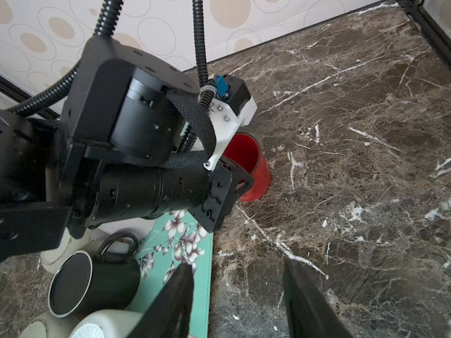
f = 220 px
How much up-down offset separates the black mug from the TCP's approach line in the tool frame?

It's 21.3cm down.

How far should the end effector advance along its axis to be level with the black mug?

Something like 13.5cm.

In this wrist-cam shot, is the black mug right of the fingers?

no

